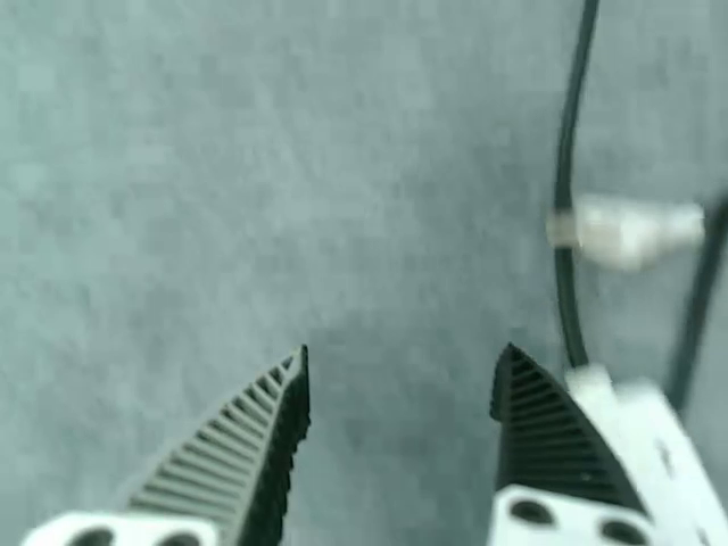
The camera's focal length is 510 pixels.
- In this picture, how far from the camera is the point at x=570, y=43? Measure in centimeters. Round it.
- 19 centimeters
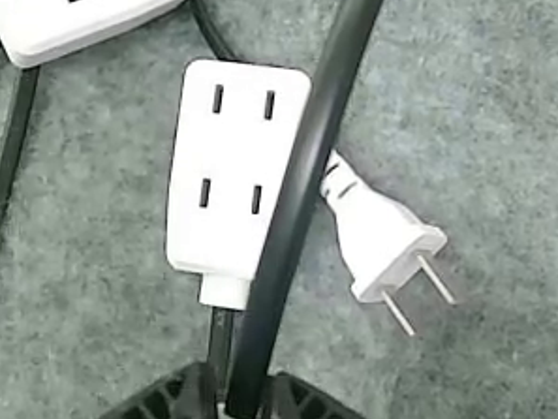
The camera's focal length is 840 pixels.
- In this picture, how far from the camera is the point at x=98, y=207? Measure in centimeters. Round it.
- 22 centimeters
